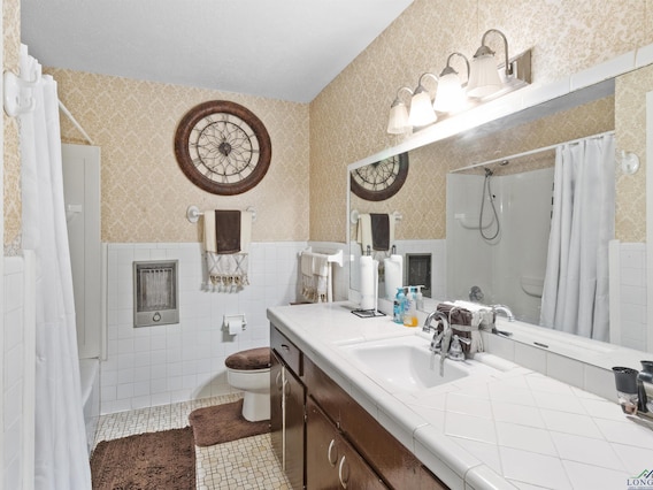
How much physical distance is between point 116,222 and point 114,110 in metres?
0.80

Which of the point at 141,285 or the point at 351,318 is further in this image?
the point at 141,285

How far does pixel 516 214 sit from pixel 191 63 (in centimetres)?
220

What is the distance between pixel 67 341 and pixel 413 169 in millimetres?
1688

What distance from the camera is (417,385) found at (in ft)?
4.52

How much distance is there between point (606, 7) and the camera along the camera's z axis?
3.44 feet

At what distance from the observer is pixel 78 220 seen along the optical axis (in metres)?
2.38

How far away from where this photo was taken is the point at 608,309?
1040mm

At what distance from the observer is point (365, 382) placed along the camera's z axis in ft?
3.44

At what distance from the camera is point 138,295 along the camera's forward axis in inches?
101

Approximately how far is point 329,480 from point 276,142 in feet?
8.01

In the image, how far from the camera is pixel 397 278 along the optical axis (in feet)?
6.33

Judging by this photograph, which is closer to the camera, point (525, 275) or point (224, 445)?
point (525, 275)

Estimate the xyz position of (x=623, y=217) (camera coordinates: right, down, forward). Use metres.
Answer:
(0.80, -0.07, 1.00)

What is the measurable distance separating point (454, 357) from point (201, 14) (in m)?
2.03

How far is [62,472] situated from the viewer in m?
1.20

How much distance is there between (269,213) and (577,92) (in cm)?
223

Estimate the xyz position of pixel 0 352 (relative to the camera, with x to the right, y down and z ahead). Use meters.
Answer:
(-0.73, 0.24, 0.76)

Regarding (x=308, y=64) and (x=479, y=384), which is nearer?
(x=479, y=384)

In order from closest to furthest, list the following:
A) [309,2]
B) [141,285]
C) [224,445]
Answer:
[309,2] < [224,445] < [141,285]

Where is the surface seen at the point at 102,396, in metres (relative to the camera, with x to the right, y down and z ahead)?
(-1.59, 1.07, 2.45)

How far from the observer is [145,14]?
1820 millimetres

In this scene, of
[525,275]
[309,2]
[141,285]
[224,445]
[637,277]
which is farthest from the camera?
[141,285]
